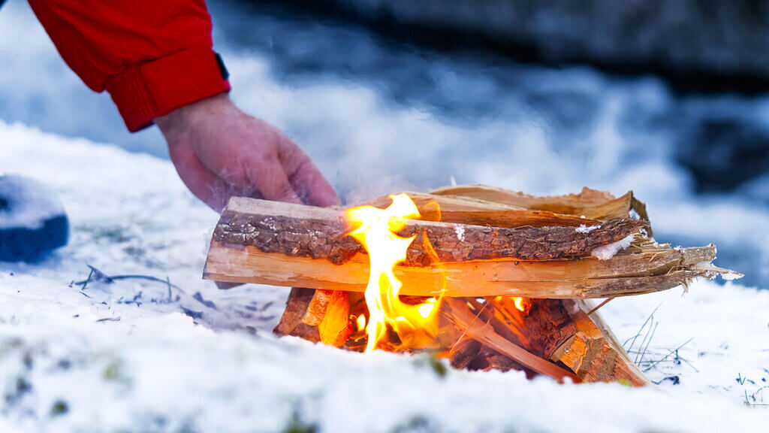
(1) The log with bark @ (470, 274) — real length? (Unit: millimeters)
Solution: Approximately 314 mm
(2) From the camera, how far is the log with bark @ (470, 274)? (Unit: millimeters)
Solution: Approximately 377 mm
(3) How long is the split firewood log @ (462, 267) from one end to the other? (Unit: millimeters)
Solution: Approximately 306 mm
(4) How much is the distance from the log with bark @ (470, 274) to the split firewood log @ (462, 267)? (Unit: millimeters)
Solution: Approximately 6 mm
